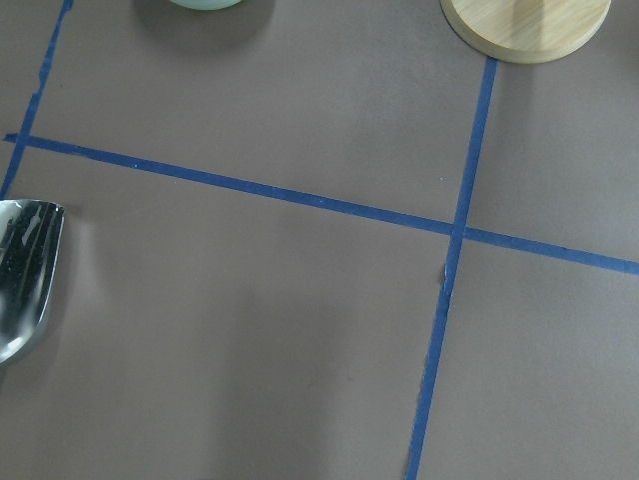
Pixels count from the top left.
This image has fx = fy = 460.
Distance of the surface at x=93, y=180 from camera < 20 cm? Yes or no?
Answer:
No.
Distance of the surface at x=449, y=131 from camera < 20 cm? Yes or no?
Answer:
No.
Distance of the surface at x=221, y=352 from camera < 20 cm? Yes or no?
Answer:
No.
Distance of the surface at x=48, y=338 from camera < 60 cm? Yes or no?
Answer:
Yes.
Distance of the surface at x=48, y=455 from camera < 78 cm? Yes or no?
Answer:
Yes.
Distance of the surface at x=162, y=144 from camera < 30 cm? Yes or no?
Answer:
No.
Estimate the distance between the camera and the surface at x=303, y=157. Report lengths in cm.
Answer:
40.6
